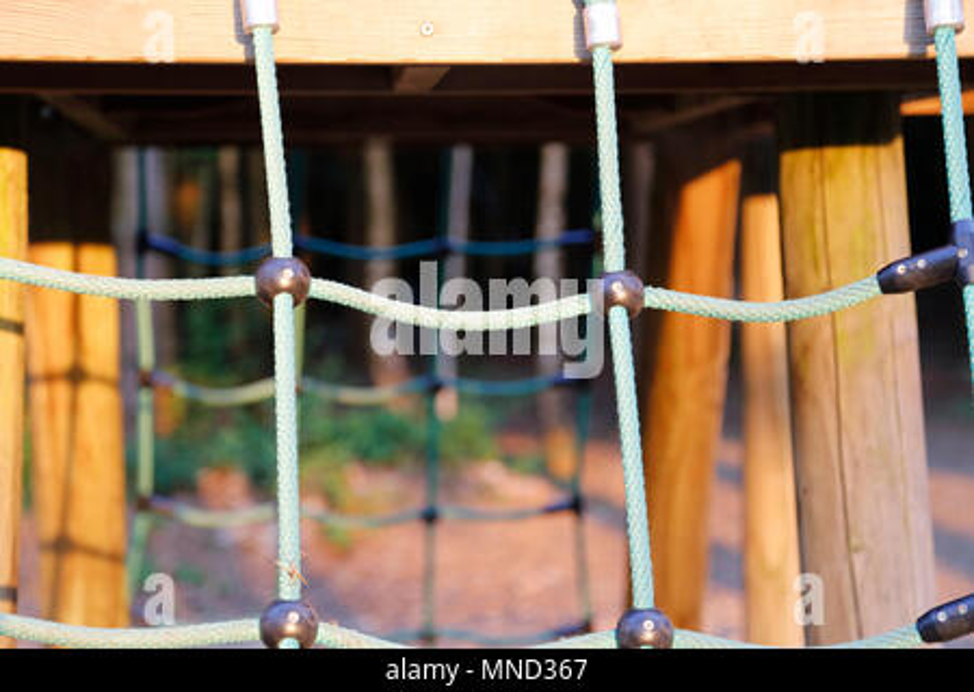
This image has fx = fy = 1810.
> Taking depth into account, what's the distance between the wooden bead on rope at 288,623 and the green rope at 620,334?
0.35 metres
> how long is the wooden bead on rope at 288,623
0.04 metres
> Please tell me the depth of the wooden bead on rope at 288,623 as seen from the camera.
1.38 metres
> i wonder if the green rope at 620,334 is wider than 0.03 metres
no
